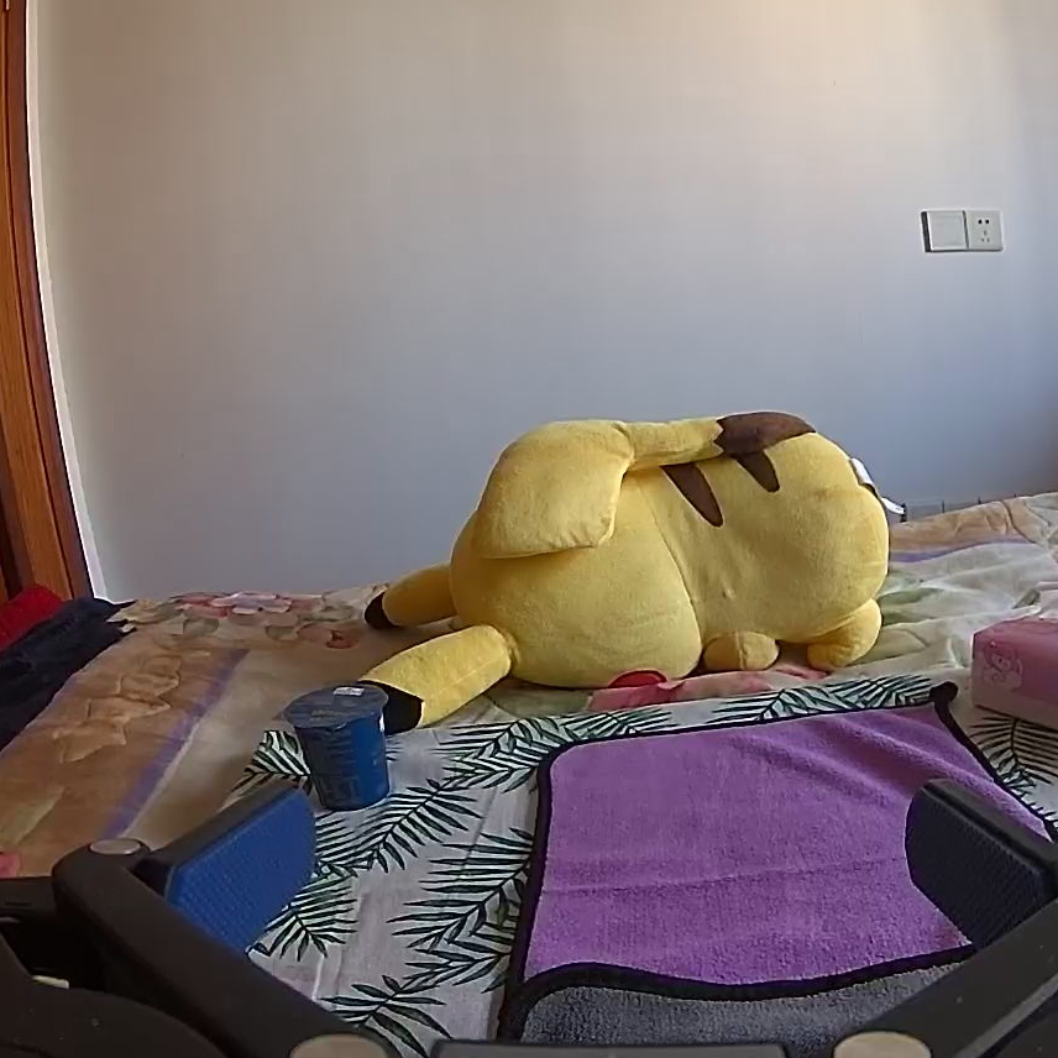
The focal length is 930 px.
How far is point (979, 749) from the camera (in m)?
0.537
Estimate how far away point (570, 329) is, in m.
1.675
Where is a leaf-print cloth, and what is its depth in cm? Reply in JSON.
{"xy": [436, 833], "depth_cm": 51.7}
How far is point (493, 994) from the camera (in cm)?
37.0
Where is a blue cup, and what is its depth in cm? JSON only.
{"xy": [340, 747], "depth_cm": 53.7}
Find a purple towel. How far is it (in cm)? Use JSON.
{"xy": [745, 833], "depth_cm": 48.2}
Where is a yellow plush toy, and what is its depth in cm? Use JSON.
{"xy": [671, 561], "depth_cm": 74.9}
